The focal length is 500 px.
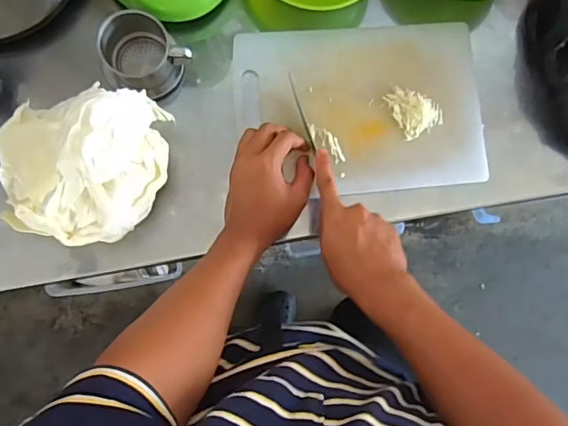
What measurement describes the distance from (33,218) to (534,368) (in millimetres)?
1351

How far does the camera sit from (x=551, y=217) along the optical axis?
1.392m

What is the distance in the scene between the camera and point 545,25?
606mm

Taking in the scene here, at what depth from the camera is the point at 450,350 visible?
0.419 meters

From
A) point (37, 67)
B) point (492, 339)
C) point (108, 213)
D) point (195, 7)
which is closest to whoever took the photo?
point (108, 213)

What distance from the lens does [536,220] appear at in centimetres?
138.6

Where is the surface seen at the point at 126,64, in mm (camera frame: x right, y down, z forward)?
(-187, -178, 619)

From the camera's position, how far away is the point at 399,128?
0.607 m

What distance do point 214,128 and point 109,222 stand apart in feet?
0.568

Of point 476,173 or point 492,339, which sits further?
point 492,339

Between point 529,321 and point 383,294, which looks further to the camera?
point 529,321

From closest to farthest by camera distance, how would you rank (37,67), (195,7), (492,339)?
(195,7) < (37,67) < (492,339)

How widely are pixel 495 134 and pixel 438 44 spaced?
136 mm

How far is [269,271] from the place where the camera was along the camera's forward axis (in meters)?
1.383

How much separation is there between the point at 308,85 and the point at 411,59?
136 mm

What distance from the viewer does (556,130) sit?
2.067 feet

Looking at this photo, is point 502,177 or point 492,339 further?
point 492,339

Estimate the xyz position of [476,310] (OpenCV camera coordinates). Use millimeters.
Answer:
(556, 282, 1384)

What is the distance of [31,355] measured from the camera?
131.4cm

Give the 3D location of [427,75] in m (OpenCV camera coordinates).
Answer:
(0.182, -0.173, 0.617)

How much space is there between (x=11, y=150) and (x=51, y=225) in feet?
0.258

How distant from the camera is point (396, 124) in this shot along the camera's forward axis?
0.607m

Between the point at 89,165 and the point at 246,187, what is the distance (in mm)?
161
